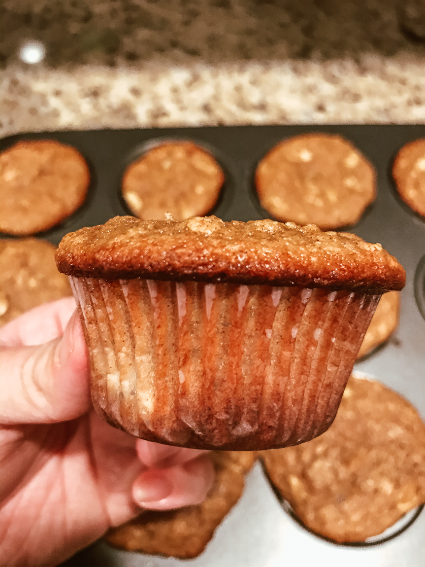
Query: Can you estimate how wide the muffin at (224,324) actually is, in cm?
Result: Close to 6.2 centimeters.
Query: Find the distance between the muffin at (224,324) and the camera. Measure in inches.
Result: About 4.5 inches from the camera.
